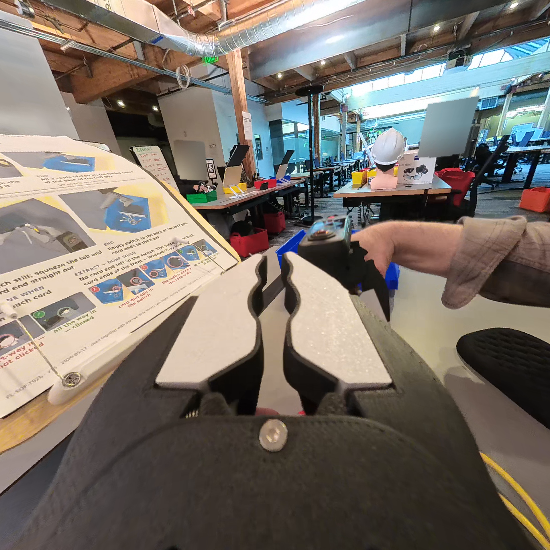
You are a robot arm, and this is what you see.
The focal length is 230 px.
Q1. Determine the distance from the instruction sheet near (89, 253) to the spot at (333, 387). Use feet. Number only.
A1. 1.0

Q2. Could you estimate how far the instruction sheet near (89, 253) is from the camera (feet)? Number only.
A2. 0.9

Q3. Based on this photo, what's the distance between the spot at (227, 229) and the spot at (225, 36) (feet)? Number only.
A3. 9.5

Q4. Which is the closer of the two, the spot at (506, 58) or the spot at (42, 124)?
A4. spot at (42, 124)

